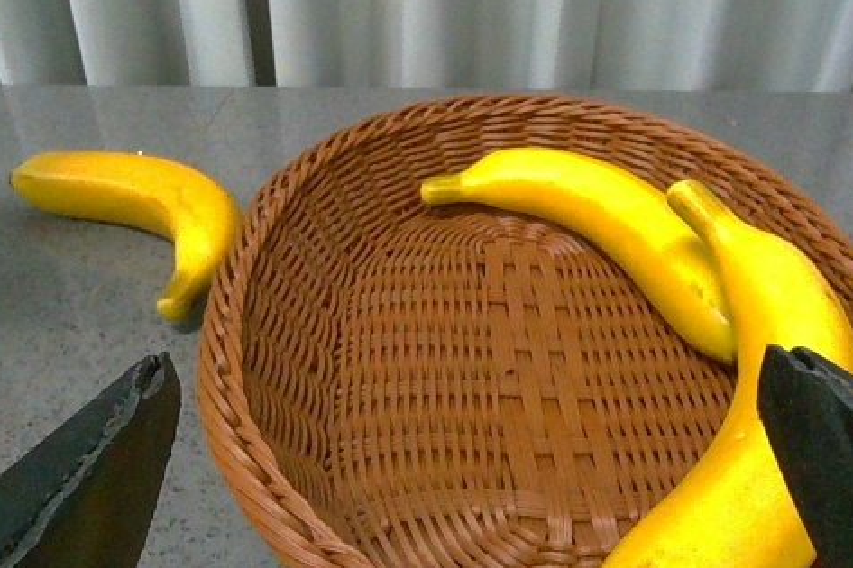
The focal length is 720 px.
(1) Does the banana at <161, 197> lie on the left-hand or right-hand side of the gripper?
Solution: Left.
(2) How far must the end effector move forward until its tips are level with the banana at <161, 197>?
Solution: 10.5 inches.
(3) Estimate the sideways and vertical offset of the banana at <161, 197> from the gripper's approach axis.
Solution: Left by 5.3 inches / down by 4.8 inches.
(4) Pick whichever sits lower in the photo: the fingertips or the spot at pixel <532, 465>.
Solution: The spot at pixel <532, 465>.
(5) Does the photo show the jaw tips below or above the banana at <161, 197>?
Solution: Below.
